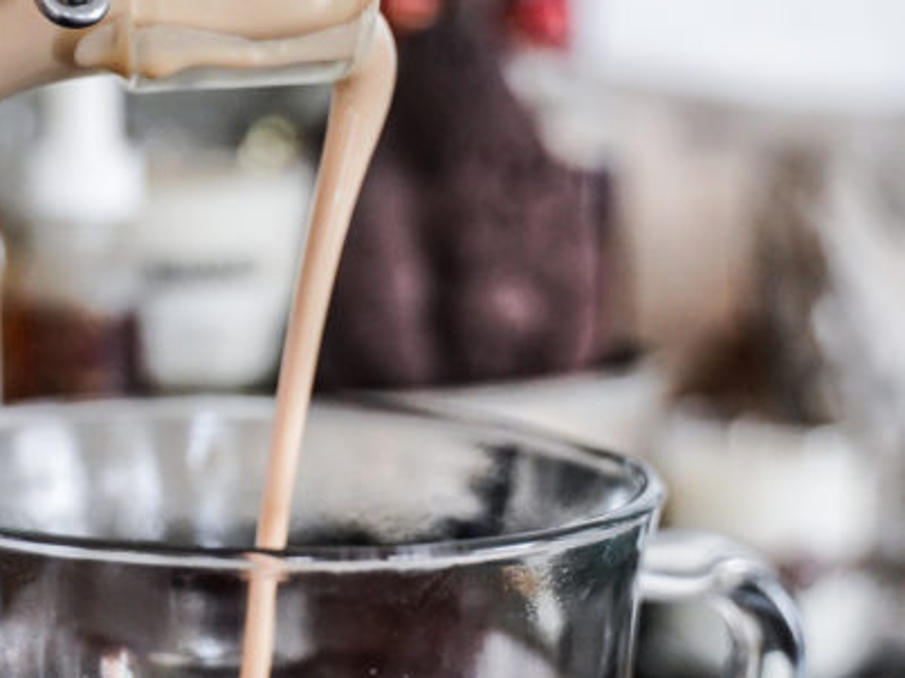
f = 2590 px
- Euclidean distance the spot at pixel (x=490, y=652) to the white bottle with label @ (x=75, y=250): 11.2 inches
- closer to camera (the spot at pixel (x=490, y=652) vs the white bottle with label @ (x=75, y=250)): The spot at pixel (x=490, y=652)
- the spot at pixel (x=706, y=151) depth: 34.1 inches
- distant one of the spot at pixel (x=479, y=358), the spot at pixel (x=394, y=463): The spot at pixel (x=479, y=358)
- real distance the spot at pixel (x=479, y=358) to the spot at pixel (x=706, y=151): 9.7 inches
